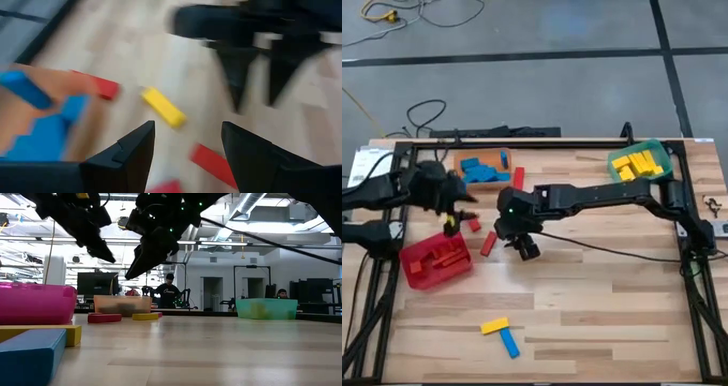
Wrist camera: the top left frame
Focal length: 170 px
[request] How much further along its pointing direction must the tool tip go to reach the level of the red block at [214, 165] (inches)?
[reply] 3.6 in from the fingertips.
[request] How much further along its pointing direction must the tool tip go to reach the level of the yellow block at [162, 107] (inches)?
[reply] 5.9 in from the fingertips.
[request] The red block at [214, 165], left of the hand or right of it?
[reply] My answer: right.
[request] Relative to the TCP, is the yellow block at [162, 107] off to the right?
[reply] no
